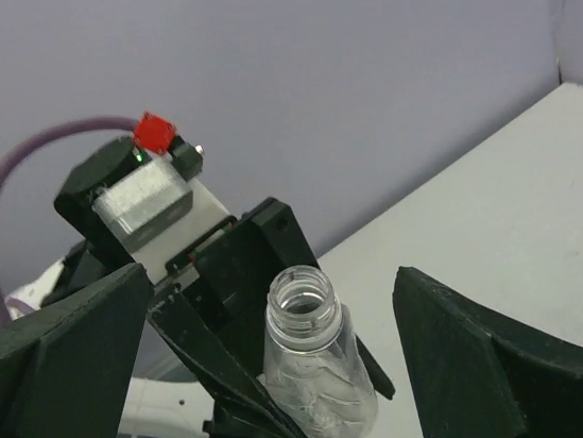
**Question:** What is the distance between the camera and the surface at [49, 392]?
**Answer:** ~8.4cm

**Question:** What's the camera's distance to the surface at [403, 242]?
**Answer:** ~77.9cm

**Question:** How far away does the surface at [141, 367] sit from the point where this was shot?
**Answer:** ~81.9cm

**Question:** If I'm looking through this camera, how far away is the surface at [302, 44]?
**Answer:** ~66.0cm

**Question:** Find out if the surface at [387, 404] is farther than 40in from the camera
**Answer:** no

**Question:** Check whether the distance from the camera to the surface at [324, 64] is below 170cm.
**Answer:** yes

